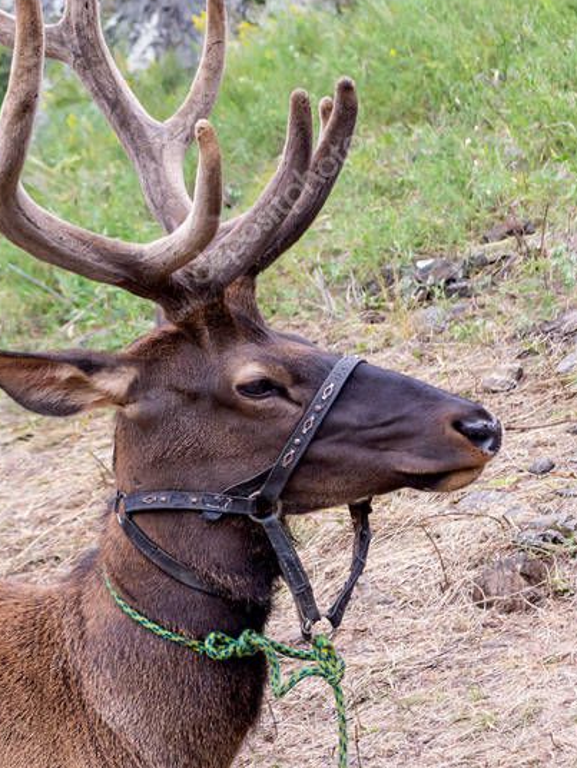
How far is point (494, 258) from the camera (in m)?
6.71
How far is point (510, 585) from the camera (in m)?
4.56
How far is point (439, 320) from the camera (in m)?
6.41
